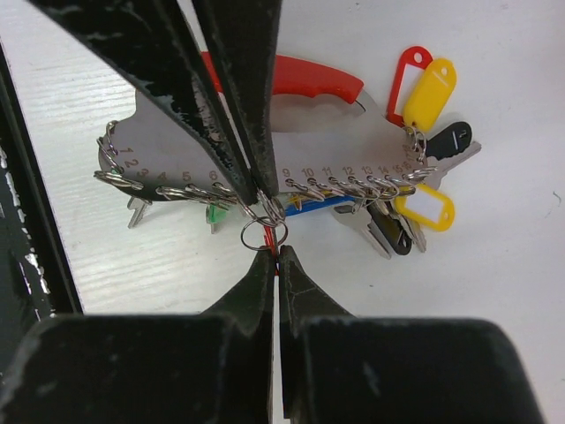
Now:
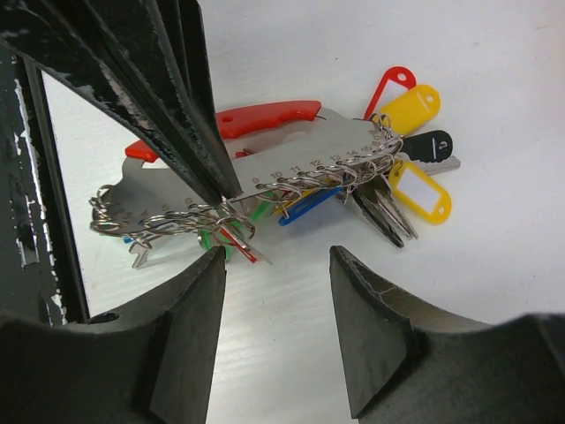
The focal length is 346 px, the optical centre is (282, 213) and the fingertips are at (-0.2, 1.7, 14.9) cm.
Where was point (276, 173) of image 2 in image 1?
[308, 170]
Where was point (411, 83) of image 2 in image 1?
[427, 62]
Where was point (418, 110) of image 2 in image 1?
[437, 97]
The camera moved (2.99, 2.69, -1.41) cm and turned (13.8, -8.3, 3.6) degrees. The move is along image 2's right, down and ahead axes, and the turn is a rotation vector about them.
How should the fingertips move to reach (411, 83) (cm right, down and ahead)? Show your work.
Match in image 1: (427, 62)
Lens distortion: small
Corrected for the turn = (427, 62) rotated by (-13.8, 8.3, -3.6) degrees = (469, 137)
Parallax in x = 469 - 411 = 58 px
Pixels from centre = 469 - 282 = 187 px
Depth = (focal length × move right - pixels from centre × move ahead) / parallax = (346 × 2.99 - 187 × (-1.41)) / 58 = (1034.54 - (-263.67)) / 58 = 1298.21 / 58 = 22.4 cm
Right of the camera = (x - centre x) × depth / focal length = (411 - 282) × 22.4 / 346 = 8.4 cm
Down from the camera = (y - centre y) × depth / focal length = (83 - 213) × 22.4 / 346 = -8.4 cm
From the fingertips = (right, down, depth) - fingertips = (8.4, -8.4, 22.4) - (-0.2, 1.7, 14.9) = (8.6, -10.1, 7.5) cm
Would closing now pinch that exact spot? no
